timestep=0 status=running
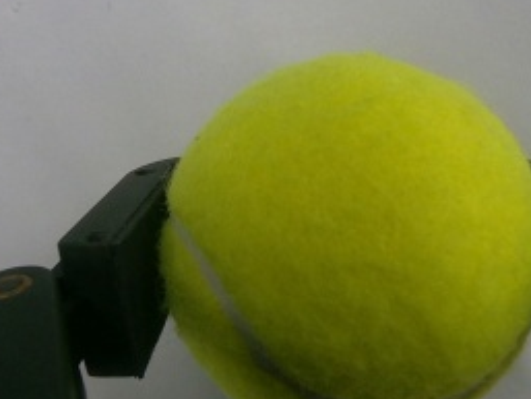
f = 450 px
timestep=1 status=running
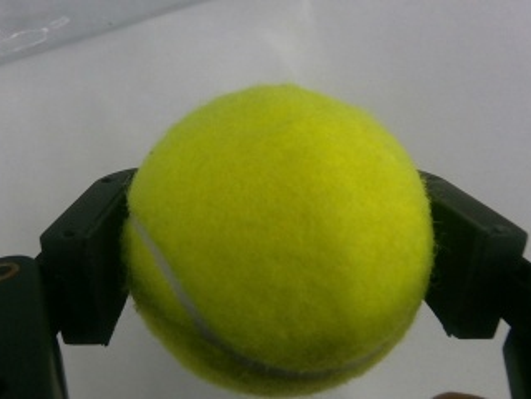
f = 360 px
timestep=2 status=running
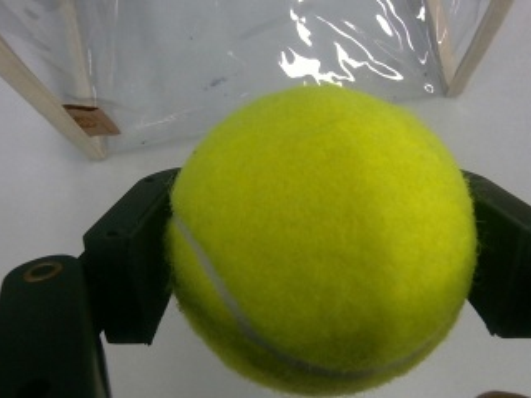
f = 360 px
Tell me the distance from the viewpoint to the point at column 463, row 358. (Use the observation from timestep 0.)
The range from the camera to the point at column 463, row 358 is 61mm.

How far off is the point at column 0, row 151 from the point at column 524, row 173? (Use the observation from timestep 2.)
Measured in 3D, the distance from the point at column 524, row 173 to the point at column 0, row 151 is 349mm.

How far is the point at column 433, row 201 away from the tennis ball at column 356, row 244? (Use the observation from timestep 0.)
The distance from the point at column 433, row 201 to the tennis ball at column 356, row 244 is 13mm.

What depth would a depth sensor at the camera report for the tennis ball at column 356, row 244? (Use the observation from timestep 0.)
From where the picture was taken, the tennis ball at column 356, row 244 is about 62mm away.

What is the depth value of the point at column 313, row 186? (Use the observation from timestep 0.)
The point at column 313, row 186 is at a depth of 65mm.

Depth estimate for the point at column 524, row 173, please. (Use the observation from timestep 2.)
The point at column 524, row 173 sits 233mm from the camera.

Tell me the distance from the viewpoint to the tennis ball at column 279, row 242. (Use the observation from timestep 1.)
The distance from the camera to the tennis ball at column 279, row 242 comes out to 65mm.

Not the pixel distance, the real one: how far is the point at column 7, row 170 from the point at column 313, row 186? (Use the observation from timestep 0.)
The vector from the point at column 7, row 170 to the point at column 313, row 186 has a length of 115mm.

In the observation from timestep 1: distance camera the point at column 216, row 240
Measured from the camera, the point at column 216, row 240 is 65mm away.

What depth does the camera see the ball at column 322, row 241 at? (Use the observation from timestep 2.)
The camera sees the ball at column 322, row 241 at a depth of 65mm.

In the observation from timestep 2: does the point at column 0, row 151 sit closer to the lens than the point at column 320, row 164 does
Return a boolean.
false

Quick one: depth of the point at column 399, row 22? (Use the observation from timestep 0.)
The distance from the camera to the point at column 399, row 22 is 129mm.

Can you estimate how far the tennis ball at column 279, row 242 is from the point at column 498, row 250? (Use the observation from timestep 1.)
Going straight from the point at column 498, row 250 to the tennis ball at column 279, row 242 covers 44mm.

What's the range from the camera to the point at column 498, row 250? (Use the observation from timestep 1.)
Measured from the camera, the point at column 498, row 250 is 74mm away.

